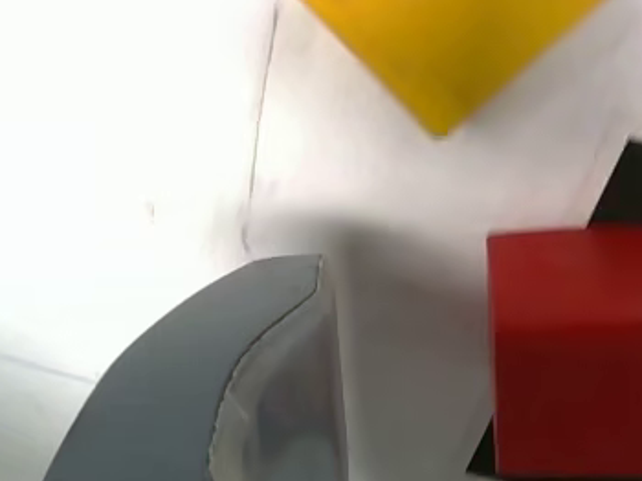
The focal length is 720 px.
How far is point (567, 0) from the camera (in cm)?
10.4
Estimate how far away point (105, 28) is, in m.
0.15
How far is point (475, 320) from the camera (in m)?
0.18
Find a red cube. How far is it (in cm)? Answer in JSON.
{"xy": [597, 309], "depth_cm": 13.8}
